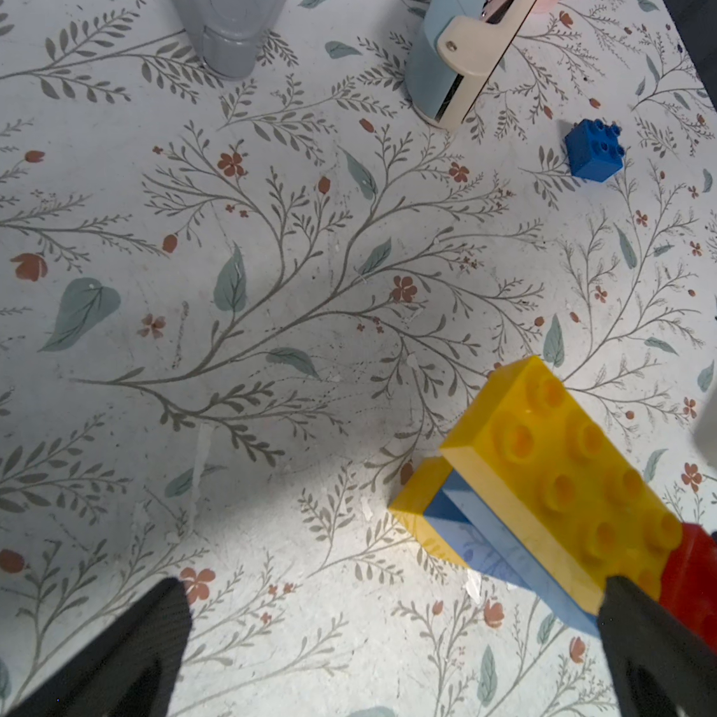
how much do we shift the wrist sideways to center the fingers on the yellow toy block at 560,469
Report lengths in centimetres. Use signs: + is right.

+4.5

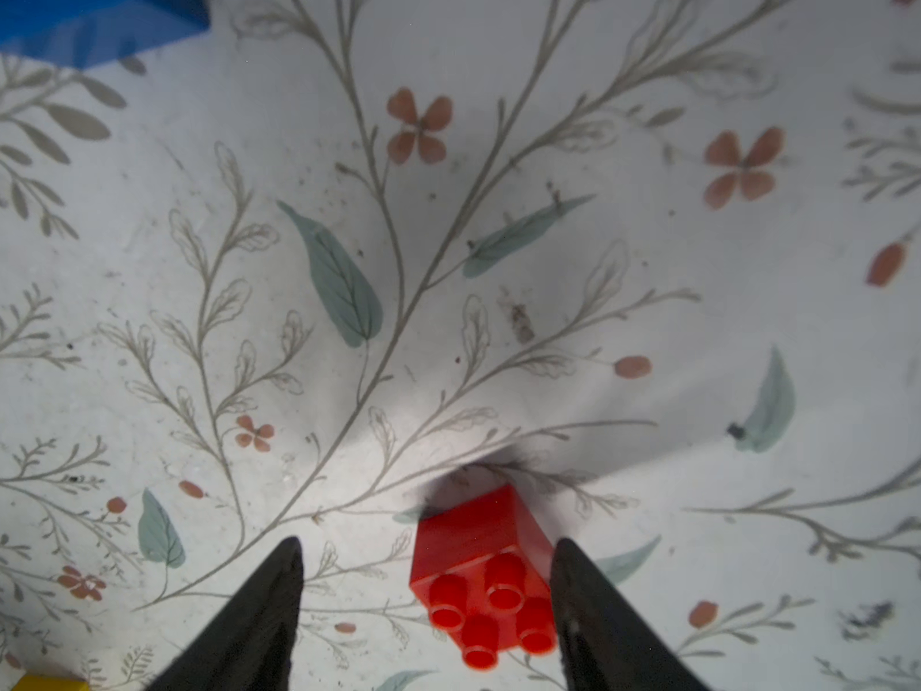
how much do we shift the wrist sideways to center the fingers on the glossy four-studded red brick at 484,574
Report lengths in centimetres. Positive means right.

+1.3

